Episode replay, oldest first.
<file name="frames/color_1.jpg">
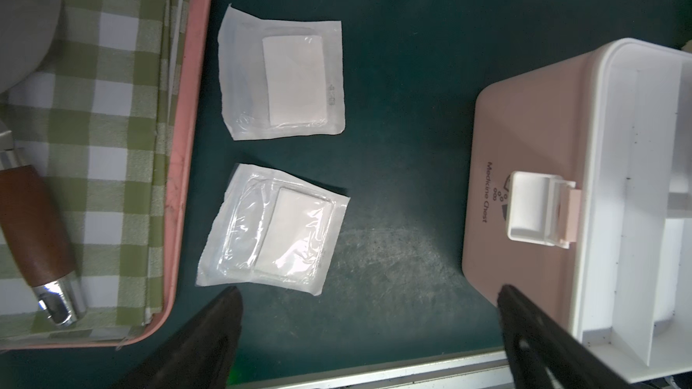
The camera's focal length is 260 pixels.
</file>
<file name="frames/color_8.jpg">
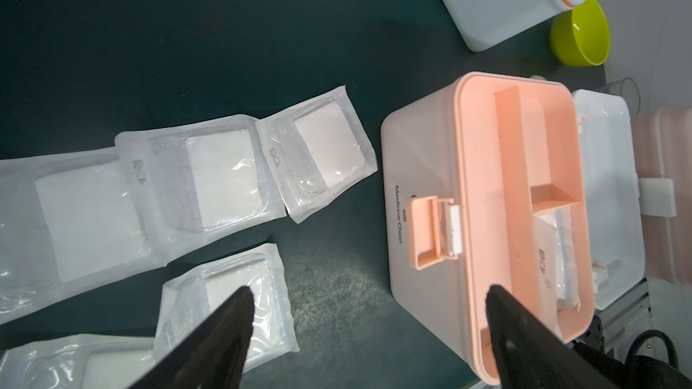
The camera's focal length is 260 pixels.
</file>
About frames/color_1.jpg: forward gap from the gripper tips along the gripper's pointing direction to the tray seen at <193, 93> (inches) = 5.9
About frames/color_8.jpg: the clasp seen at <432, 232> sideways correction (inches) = right 1.8
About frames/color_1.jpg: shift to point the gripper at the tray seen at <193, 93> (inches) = left 5.6, up 1.4
